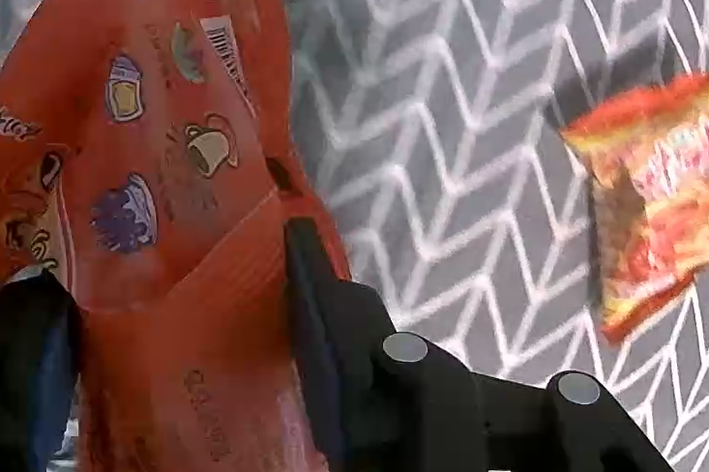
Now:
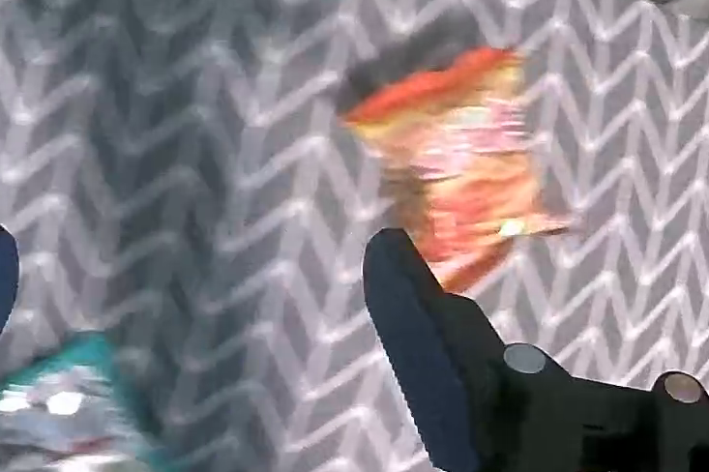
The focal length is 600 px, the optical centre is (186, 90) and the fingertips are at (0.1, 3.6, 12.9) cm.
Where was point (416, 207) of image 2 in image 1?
[625, 225]
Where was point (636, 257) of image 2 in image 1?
out of view
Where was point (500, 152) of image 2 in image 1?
[706, 175]
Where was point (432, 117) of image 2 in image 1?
[652, 133]
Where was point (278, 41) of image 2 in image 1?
[498, 44]
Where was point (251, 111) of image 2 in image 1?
[469, 113]
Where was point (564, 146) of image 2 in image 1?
out of view
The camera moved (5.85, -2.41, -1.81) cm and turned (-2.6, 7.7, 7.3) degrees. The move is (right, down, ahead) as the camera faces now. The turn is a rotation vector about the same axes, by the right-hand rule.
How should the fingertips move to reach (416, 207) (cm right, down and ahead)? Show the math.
Same point in image 1: (625, 225)
Lens distortion: too large to triangulate
Estimated depth ≈ 22.8 cm
Right of the camera ≈ 9.4 cm
Down from the camera ≈ 4.8 cm
Offset = (right, down, depth) − fingertips = (9.4, 4.8, 22.8) − (0.1, 3.6, 12.9) = (9.3, 1.2, 9.9) cm
Between the fingers? no
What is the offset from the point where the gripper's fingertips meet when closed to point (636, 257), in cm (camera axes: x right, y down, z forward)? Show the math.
Same point in image 1: out of view, so can't triangulate
Estimated depth ≈ 23.4 cm
Right of the camera ≈ 23.1 cm
Down from the camera ≈ 8.6 cm
Offset = (right, down, depth) − fingertips = (23.1, 8.6, 23.4) − (0.1, 3.6, 12.9) = (23.0, 5.0, 10.5) cm
Between the fingers? no
